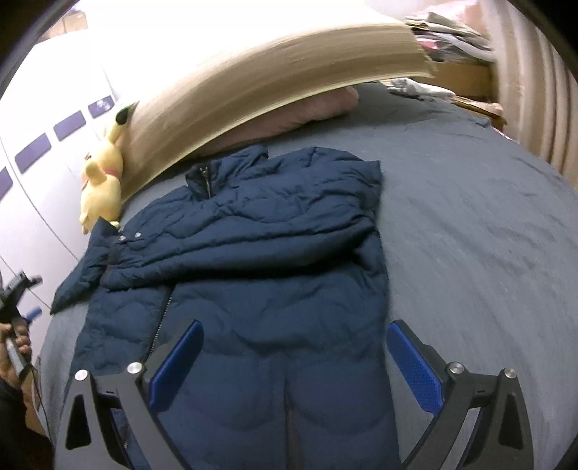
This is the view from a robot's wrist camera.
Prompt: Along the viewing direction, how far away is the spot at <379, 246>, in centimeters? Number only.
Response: 20.4

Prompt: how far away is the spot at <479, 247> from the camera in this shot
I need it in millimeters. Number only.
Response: 181

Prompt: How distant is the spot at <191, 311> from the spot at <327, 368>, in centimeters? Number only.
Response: 15.8

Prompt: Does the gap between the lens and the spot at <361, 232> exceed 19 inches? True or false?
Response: False

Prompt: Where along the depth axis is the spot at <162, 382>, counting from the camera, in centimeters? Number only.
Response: 6.2

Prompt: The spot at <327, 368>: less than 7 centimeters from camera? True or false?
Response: False

